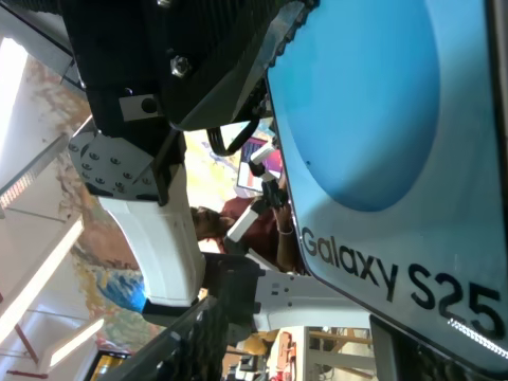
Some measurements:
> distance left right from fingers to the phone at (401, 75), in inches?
0.6 in right
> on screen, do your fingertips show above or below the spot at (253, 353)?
above
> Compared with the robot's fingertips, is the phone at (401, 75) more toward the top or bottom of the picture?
top
